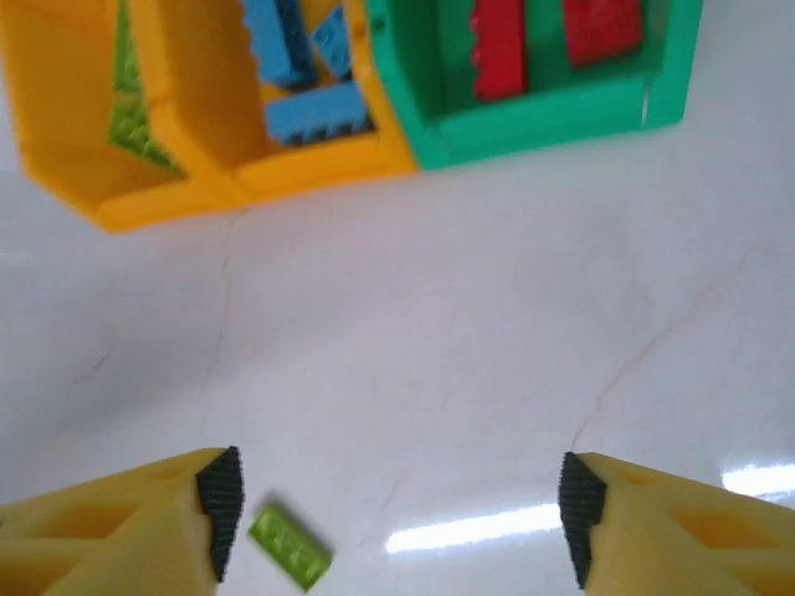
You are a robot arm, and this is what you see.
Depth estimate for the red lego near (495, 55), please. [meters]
0.230 meters.
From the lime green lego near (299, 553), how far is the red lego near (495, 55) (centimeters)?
34.9 centimeters.
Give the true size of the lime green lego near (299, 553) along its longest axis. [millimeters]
63 millimeters.
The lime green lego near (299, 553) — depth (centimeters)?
35.7 centimeters.
